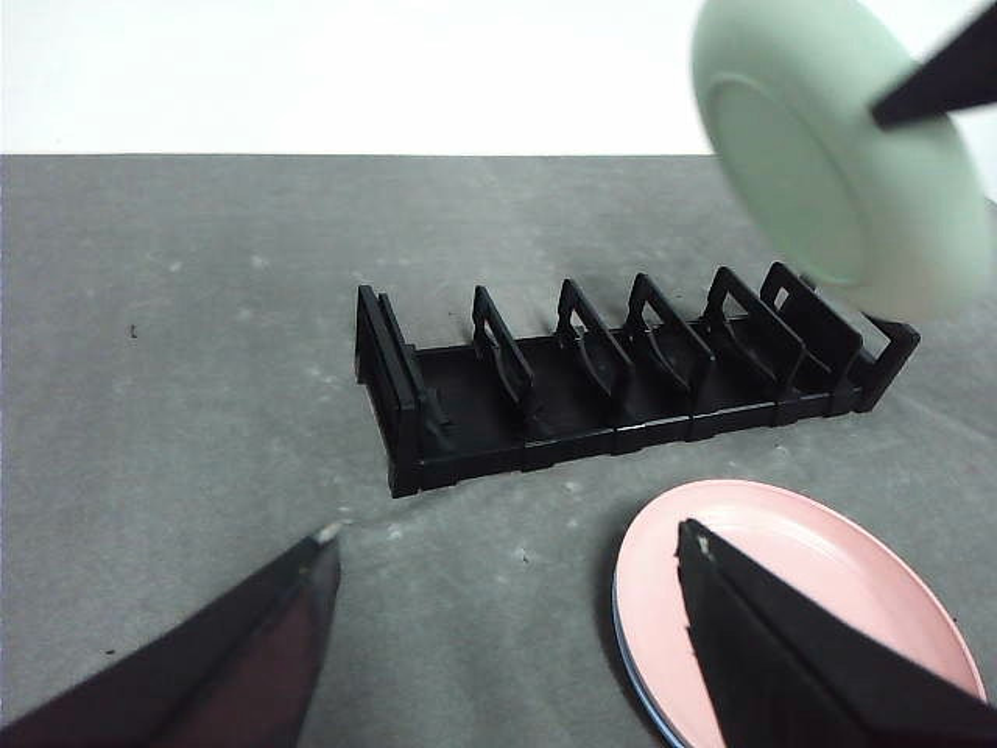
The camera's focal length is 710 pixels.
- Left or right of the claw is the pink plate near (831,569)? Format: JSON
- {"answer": "right"}
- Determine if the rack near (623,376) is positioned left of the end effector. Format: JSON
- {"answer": false}
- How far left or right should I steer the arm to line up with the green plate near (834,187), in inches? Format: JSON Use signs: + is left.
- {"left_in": -5.2}
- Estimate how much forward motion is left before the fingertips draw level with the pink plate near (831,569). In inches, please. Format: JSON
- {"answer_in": 10.6}
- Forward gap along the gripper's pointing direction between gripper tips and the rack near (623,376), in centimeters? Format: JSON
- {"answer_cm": 32.6}
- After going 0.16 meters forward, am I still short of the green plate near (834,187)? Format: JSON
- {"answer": true}
